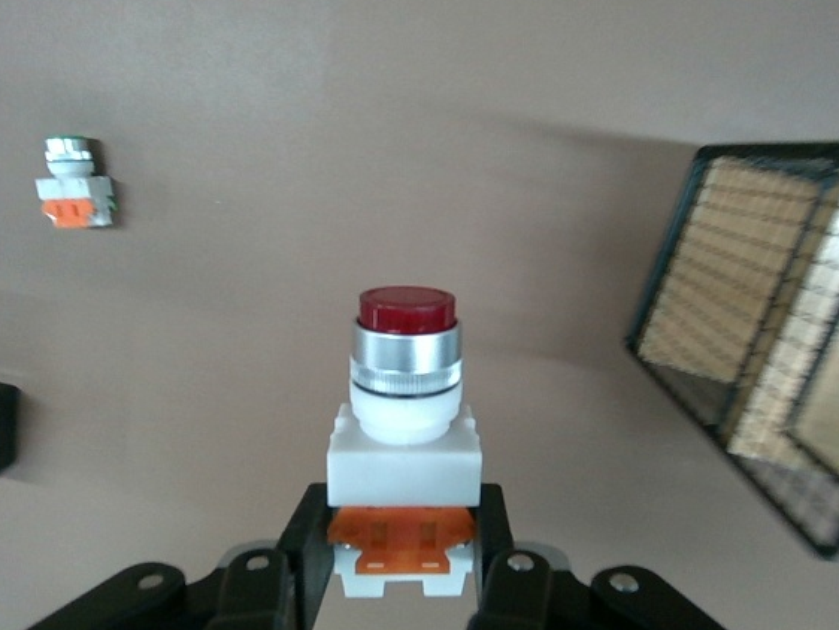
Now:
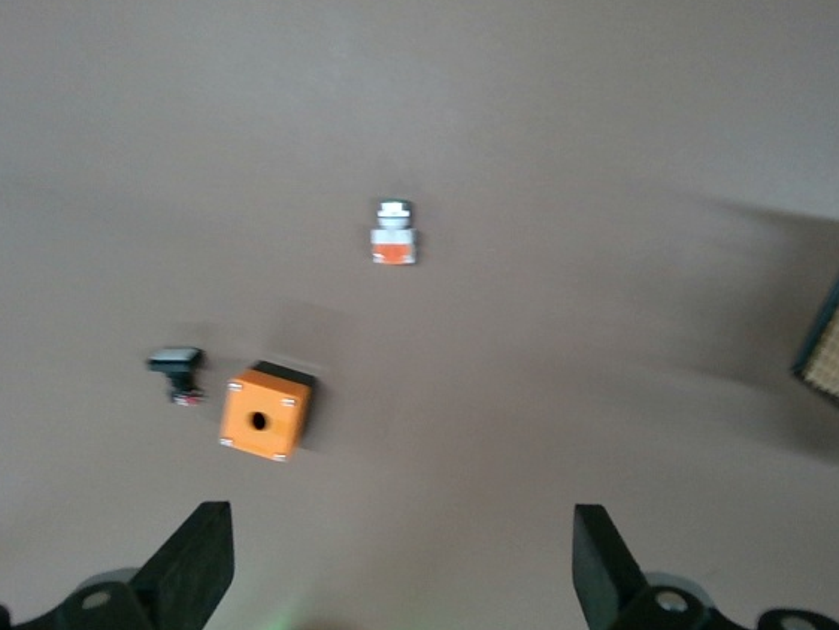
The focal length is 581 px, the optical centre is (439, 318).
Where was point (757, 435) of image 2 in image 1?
[591, 427]
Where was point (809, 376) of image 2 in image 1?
[642, 350]
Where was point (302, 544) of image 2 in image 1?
[38, 602]
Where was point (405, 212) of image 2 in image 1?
[82, 153]
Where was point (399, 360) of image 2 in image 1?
[121, 358]
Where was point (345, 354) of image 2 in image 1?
[49, 354]
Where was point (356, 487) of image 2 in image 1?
[95, 525]
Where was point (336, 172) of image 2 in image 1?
out of view
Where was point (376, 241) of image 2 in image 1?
[44, 195]
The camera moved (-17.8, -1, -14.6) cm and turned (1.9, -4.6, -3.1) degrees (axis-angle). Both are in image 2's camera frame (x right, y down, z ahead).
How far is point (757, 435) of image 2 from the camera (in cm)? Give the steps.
In image 1: (591, 427)
Lens distortion: small
Corrected for the turn = (591, 427) rotated by (-1.9, 4.6, 3.1) degrees = (636, 460)
Disparity in x = 636 - 757 = -121 px
Pixels from centre = 636 - 439 = 197 px
Depth = (focal length * move right - pixels from centre * move ahead) / disparity = (581 * (-17.8) - 197 * (-14.6)) / (-121) = (-10341.8 - (-2876.2)) / (-121) = -7465.6 / (-121) = 61.7 cm
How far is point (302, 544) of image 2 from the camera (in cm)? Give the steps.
In image 1: (38, 602)
Lens distortion: small
Corrected for the turn = (38, 602) rotated by (-1.9, 4.6, 3.1) degrees = (83, 591)
Disparity in x = 83 - 302 = -219 px
Pixels from centre = 83 - 439 = -356 px
Depth = (focal length * move right - pixels from centre * move ahead) / disparity = (581 * (-17.8) - (-356) * (-14.6)) / (-219) = (-10341.8 - 5197.6) / (-219) = -15539.4 / (-219) = 71.0 cm
